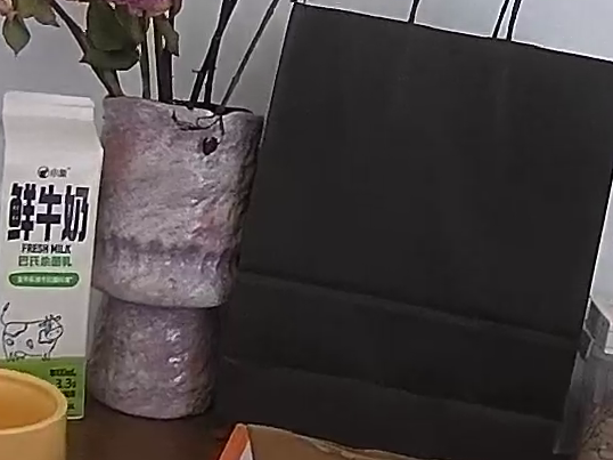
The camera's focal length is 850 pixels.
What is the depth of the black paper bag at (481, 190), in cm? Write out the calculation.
Actual size ~ 25.2 cm
Endpoints: (259, 151), (604, 212)
Size in pixels = sqrt((604 - 259)**2 + (212 - 151)**2) = 350 px
Distance from the camera = focal length * actual size / size in pixels = 850 * 25.2 / 350 = 61.2 cm
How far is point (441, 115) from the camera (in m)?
0.60
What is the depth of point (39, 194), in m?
0.55
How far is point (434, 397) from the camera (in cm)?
62.9
